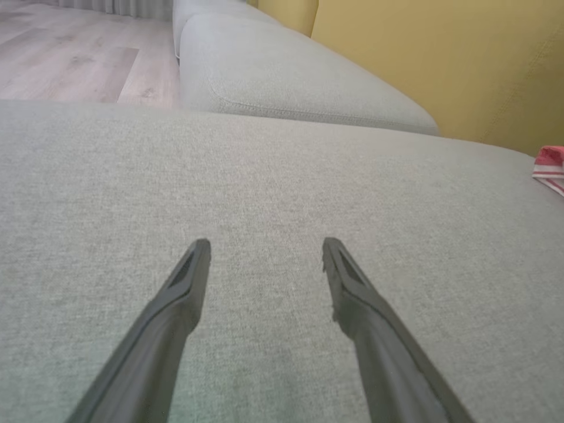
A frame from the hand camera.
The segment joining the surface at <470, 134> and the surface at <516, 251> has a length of 555 millimeters.
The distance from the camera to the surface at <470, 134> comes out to 676 millimeters.
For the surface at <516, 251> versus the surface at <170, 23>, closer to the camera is the surface at <516, 251>.
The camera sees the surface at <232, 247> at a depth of 161 millimeters.
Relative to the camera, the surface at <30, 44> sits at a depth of 1540 millimeters.
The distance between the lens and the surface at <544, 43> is 553 millimeters.
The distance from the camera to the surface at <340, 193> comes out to 227 millimeters.
